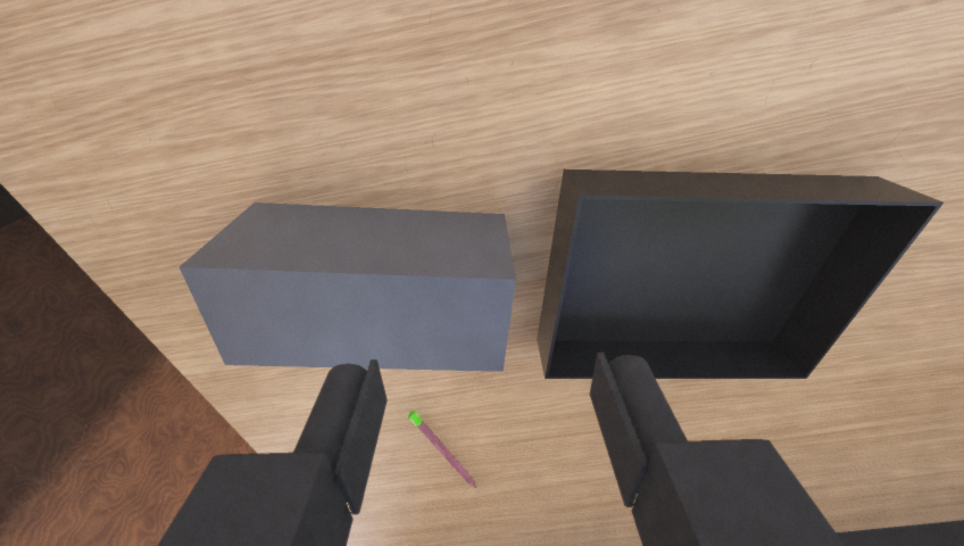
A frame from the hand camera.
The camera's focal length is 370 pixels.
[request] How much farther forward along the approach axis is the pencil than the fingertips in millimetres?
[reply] 131 mm.
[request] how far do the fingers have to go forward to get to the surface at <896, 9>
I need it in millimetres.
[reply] 128 mm.
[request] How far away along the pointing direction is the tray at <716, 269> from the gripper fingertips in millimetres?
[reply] 130 mm.
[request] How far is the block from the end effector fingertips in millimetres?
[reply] 84 mm.
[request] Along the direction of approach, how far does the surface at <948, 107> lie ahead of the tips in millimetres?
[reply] 130 mm.
